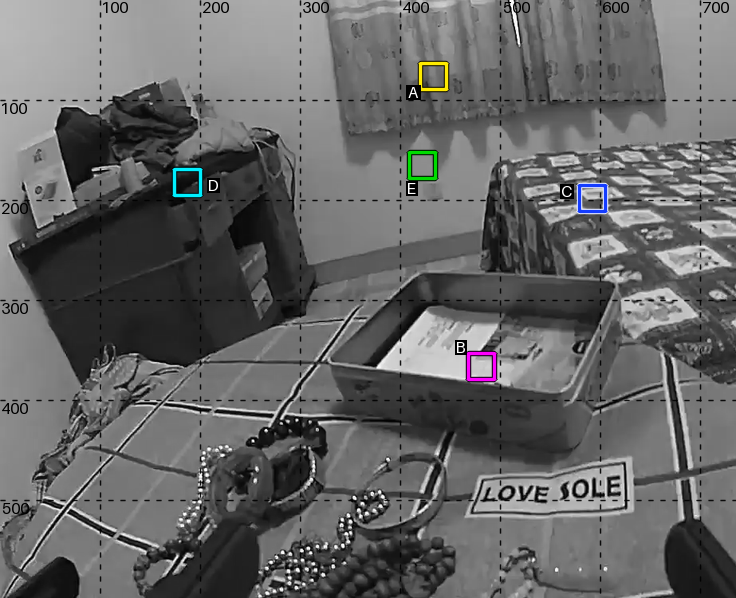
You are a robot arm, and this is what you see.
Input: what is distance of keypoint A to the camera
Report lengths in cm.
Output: 202.0
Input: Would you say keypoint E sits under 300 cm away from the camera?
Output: Yes
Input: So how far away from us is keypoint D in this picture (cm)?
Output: 126.4
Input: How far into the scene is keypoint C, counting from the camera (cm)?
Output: 81.3
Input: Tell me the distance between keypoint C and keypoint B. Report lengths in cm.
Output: 57.7
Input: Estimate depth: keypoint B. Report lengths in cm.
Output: 39.2
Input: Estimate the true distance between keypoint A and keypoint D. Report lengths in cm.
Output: 125.9
